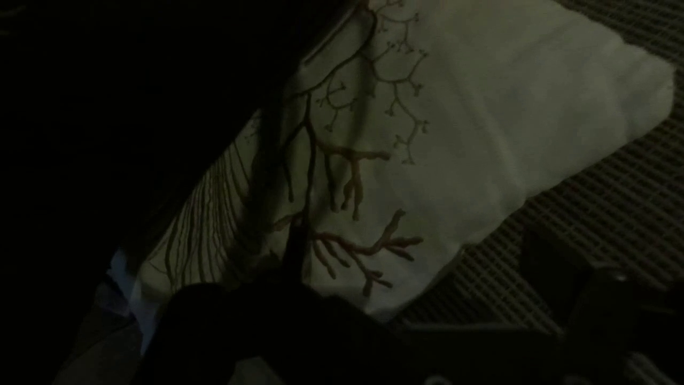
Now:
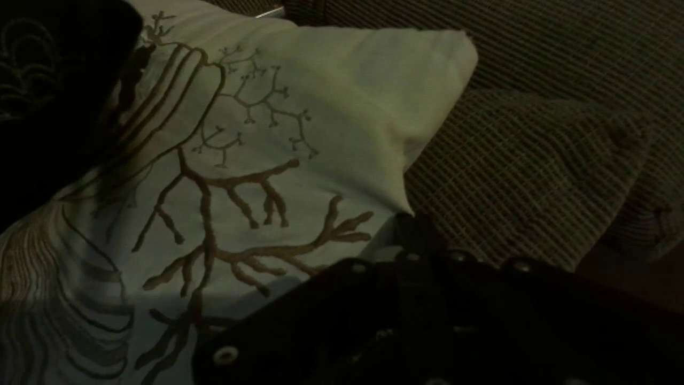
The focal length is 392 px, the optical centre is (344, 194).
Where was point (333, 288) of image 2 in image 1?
on the gripper
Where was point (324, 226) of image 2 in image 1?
moved
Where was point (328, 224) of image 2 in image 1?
moved
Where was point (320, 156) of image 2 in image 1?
moved
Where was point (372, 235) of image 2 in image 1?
moved
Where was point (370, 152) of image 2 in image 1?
moved
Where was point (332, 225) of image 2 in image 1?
moved
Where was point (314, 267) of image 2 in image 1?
moved
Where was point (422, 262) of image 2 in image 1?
on the gripper
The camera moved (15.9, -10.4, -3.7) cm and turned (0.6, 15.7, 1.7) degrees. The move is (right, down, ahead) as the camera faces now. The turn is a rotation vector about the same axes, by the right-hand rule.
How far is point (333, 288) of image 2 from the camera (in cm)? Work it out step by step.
Match in image 1: it moves with the camera, so can't triangulate
Estimated depth ~ 11.0 cm
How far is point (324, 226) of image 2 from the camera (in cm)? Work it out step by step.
Match in image 1: it moved, so can't triangulate
Estimated depth ~ 16.6 cm
